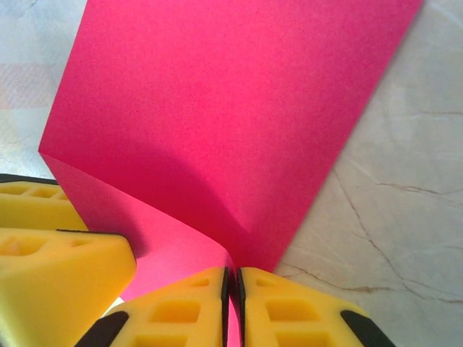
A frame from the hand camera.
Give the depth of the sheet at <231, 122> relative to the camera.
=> 8.2 cm
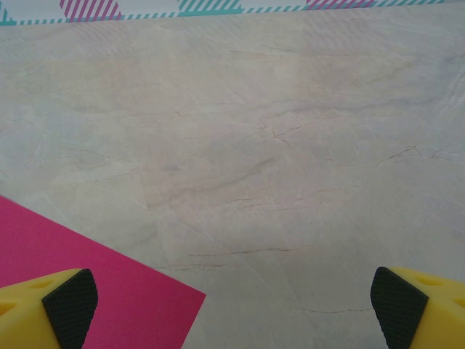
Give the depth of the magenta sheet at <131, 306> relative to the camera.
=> 15.3 cm
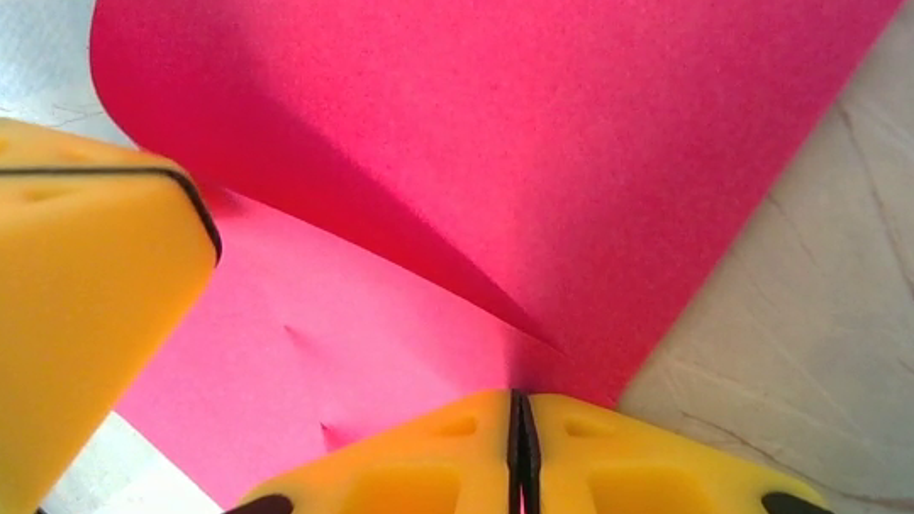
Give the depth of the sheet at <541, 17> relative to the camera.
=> 6.7 cm
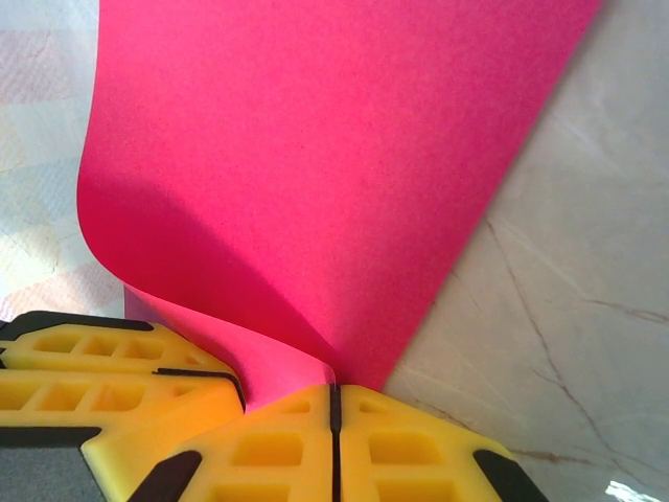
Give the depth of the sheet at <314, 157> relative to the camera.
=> 7.2 cm
